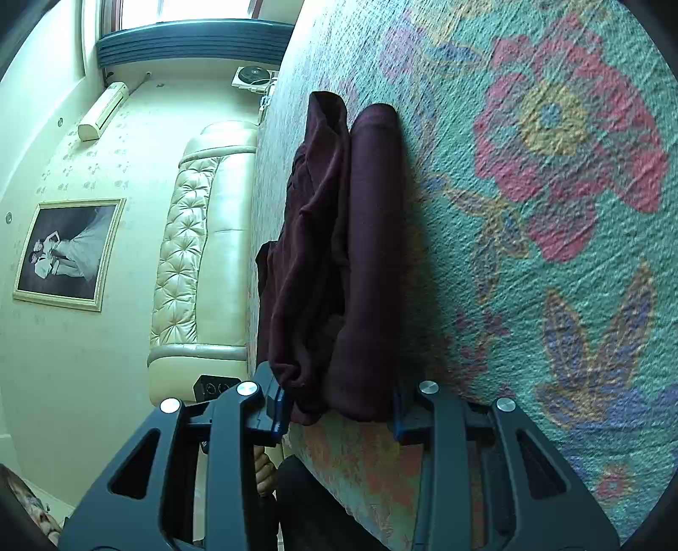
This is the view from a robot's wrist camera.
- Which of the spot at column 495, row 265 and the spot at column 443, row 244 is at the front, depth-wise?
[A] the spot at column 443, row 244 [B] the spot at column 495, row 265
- [B] the spot at column 495, row 265
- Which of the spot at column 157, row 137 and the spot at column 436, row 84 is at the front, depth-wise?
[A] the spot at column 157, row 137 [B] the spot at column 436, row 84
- [B] the spot at column 436, row 84
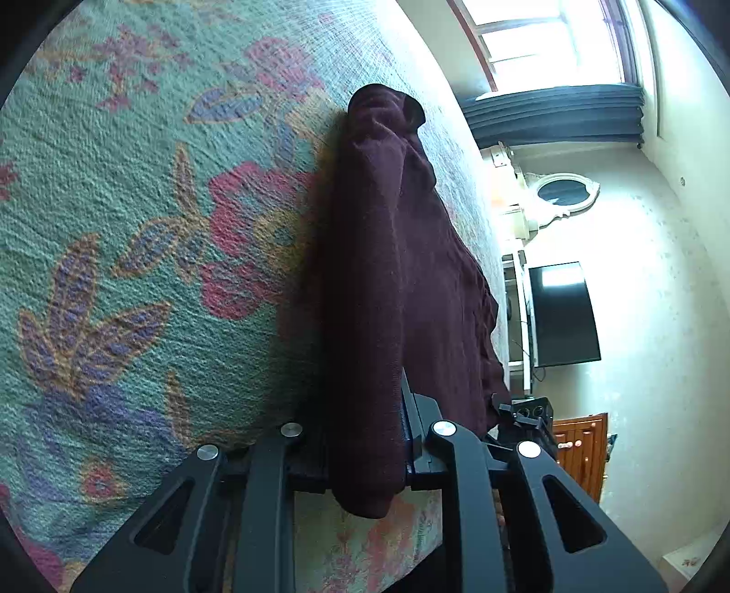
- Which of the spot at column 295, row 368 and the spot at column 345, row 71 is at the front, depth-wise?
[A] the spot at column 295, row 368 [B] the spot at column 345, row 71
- [A] the spot at column 295, row 368
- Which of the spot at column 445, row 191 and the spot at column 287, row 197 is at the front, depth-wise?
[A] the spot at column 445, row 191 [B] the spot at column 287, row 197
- [B] the spot at column 287, row 197
